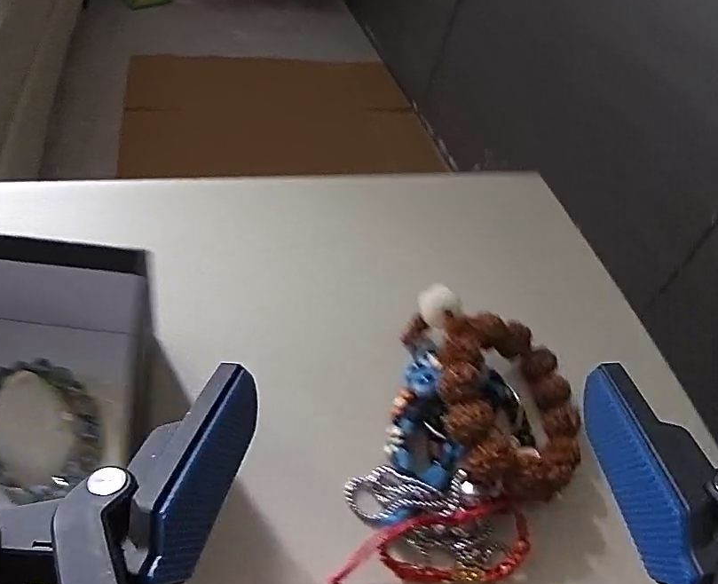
Need to know the nearer one: the surface at column 257, row 134 or the surface at column 388, row 57.

surface at column 257, row 134

Estimate the true distance between the surface at column 23, row 348 and the surface at column 388, row 57. (in centimeters) Number only.

130

Tell me if the surface at column 35, row 274 is farther away than the surface at column 320, row 51. True or false?

false

